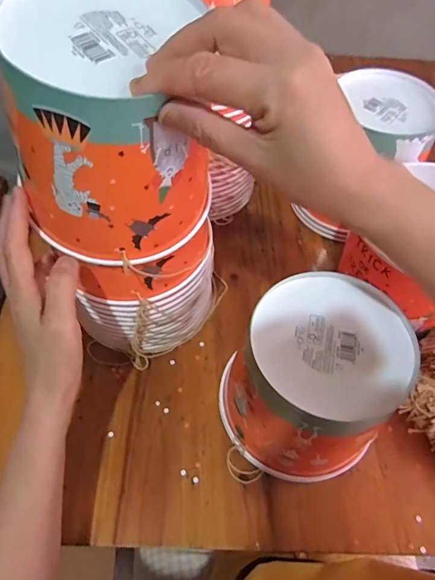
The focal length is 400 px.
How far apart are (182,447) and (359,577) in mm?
190

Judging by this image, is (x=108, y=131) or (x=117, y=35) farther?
(x=117, y=35)

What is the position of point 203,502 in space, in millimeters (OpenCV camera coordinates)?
(-14, 206, 372)

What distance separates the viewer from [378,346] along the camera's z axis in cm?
32.3

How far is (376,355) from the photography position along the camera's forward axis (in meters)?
0.319

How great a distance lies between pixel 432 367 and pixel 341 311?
0.157 metres

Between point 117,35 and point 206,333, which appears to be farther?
point 206,333

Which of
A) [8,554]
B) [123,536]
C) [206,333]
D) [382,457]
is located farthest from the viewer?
[206,333]

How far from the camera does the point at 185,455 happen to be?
39.4 centimetres

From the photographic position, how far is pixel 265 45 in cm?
21.0

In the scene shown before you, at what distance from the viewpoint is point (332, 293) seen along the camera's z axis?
0.347 meters

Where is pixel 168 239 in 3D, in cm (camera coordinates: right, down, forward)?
(-4.0, -4.0, 32.7)

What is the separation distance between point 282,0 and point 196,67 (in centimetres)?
69.1

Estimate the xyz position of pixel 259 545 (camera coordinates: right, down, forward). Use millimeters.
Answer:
(38, 236, 351)

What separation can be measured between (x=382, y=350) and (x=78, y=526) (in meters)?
0.317

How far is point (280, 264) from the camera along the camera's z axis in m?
0.534

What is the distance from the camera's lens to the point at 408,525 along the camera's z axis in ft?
1.202

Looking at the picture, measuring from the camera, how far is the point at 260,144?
220 mm

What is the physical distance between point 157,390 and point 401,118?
0.415 meters

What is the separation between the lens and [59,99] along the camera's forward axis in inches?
8.61

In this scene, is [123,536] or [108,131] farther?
[123,536]

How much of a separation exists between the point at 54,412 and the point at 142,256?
0.450 feet

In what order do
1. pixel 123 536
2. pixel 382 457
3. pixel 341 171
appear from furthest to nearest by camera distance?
1. pixel 382 457
2. pixel 123 536
3. pixel 341 171
